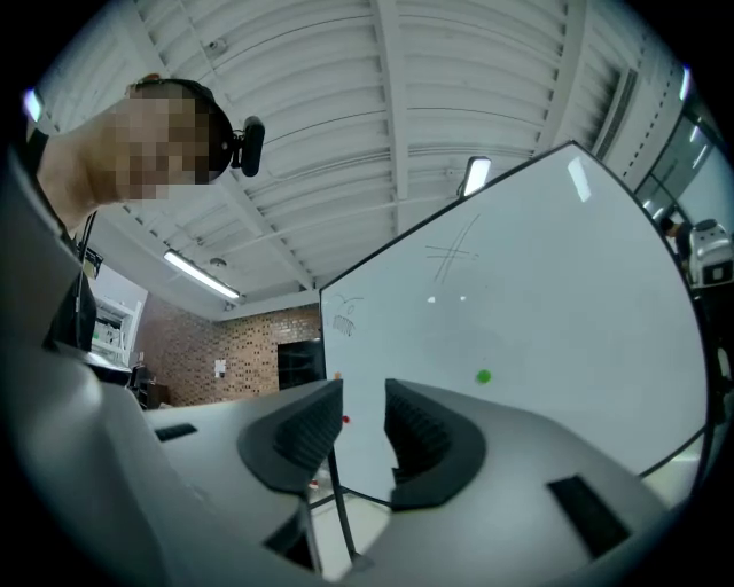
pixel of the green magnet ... (x=482, y=377)
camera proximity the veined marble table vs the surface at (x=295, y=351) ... Not in the image
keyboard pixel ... Not in view
